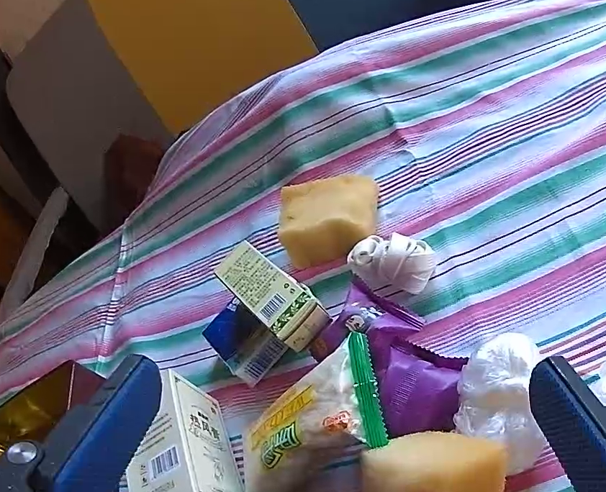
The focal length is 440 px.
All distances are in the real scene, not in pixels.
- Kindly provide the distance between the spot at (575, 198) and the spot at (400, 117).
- 17.1cm.
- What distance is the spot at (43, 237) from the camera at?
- 94.6cm.
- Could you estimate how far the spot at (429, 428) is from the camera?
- 18.3cm.
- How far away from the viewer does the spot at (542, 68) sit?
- 31.5cm.
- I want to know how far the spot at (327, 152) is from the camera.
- 37.9cm.
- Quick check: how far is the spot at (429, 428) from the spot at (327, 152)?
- 25.9cm.
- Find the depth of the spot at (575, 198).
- 23.4cm.
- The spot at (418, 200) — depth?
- 30.7cm.
